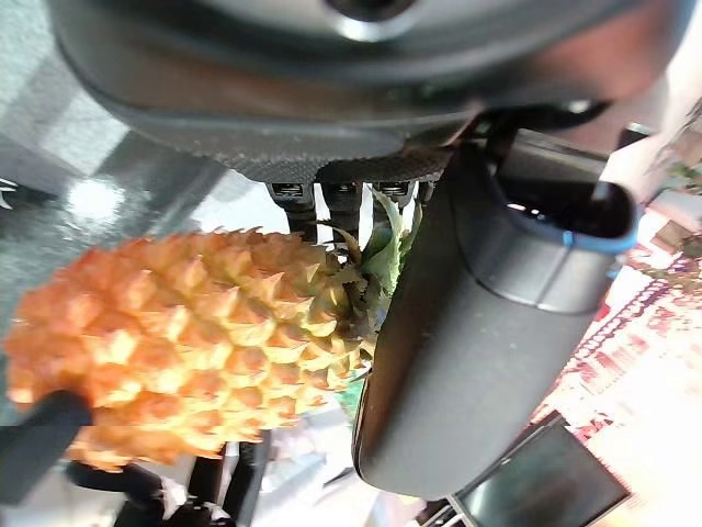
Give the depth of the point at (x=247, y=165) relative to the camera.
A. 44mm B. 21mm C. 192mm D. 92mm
D
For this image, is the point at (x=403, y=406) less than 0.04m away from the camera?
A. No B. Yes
A
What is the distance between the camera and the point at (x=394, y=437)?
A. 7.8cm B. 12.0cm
A
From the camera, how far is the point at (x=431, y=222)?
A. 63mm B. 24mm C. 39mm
A
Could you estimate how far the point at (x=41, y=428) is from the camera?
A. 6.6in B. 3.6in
B
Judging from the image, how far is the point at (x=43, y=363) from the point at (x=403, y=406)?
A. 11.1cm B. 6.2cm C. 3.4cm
A
